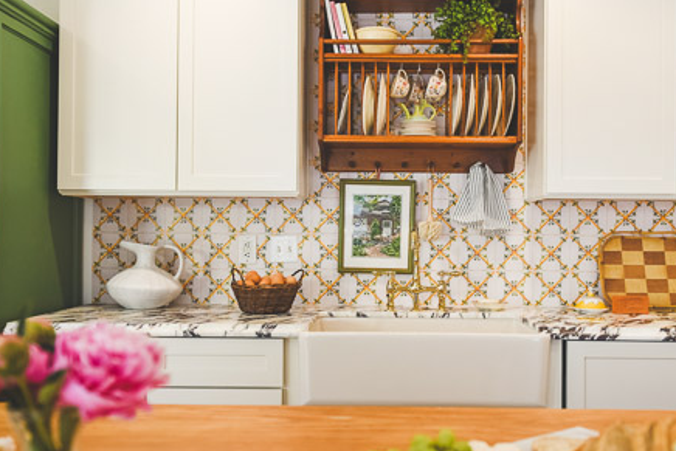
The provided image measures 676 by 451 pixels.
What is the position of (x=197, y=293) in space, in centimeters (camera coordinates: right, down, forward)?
(-63, 31, 301)

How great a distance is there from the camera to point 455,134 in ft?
9.05

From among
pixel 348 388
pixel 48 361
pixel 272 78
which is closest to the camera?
pixel 48 361

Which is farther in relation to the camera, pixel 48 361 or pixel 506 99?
pixel 506 99

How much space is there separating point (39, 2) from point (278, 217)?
1.52 m

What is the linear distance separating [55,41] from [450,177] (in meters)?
1.77

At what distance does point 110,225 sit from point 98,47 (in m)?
0.81

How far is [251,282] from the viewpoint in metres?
2.62

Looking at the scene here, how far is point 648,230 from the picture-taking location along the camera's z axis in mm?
2885

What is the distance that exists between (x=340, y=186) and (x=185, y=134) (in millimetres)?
729

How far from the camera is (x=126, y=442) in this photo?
1.13 meters

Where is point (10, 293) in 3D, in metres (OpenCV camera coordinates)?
(-1.19, 0.25, 2.44)

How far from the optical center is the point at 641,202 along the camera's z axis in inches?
113

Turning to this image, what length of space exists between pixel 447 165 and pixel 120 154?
54.5 inches

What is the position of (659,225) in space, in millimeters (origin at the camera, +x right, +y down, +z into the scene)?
(1446, 0, 2878)

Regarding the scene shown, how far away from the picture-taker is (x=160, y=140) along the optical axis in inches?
104

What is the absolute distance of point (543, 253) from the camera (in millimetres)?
2916

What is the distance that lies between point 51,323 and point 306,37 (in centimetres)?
157

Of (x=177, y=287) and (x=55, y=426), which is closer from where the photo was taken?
(x=55, y=426)

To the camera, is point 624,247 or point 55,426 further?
point 624,247

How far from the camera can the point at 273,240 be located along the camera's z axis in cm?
299

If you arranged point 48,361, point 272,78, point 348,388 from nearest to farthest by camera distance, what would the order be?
point 48,361 → point 348,388 → point 272,78

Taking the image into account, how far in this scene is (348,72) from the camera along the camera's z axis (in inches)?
113
